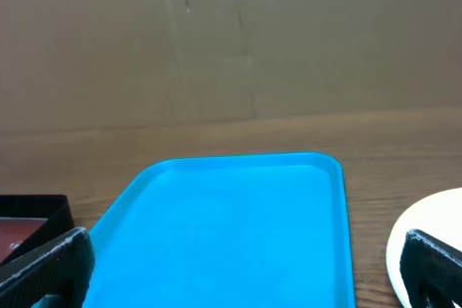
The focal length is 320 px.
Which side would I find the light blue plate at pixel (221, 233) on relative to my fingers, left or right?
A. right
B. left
B. left
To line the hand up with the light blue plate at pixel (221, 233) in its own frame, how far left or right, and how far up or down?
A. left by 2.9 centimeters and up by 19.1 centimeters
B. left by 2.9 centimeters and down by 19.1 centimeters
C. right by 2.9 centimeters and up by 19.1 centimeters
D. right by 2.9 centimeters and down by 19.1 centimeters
B. left by 2.9 centimeters and down by 19.1 centimeters
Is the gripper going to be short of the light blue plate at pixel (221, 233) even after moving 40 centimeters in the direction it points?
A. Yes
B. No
B. No
